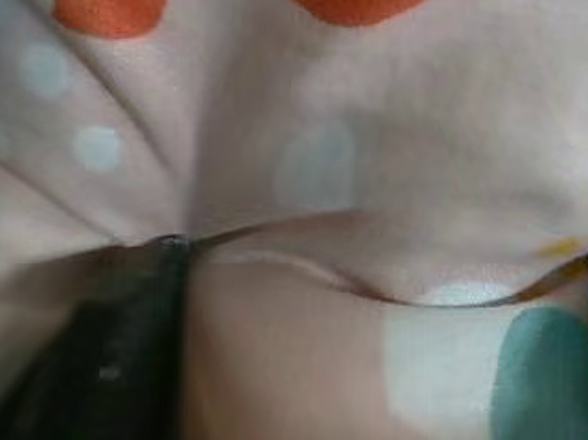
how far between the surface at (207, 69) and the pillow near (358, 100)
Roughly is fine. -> Approximately 2 cm
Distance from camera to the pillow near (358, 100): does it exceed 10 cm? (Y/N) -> N
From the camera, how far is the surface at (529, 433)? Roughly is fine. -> Approximately 9 cm
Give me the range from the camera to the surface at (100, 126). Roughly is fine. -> Approximately 10 cm
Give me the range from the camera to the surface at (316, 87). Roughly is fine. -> Approximately 8 cm
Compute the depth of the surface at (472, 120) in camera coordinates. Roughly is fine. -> Approximately 8 cm
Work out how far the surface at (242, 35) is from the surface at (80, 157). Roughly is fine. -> Approximately 3 cm
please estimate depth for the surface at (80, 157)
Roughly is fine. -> Approximately 10 cm
